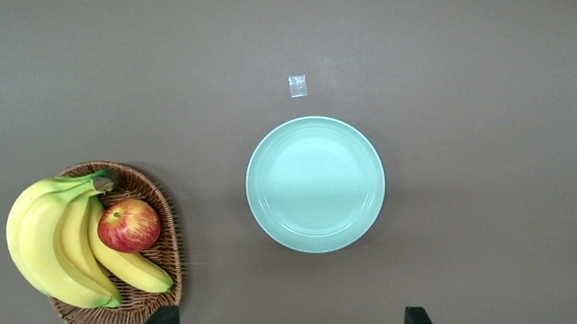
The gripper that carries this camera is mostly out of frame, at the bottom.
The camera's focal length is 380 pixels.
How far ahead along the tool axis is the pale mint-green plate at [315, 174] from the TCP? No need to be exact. I'd say 0.40 meters.
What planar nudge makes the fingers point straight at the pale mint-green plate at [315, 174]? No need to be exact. Move the gripper 0.01 meters to the right and 0.02 meters up.
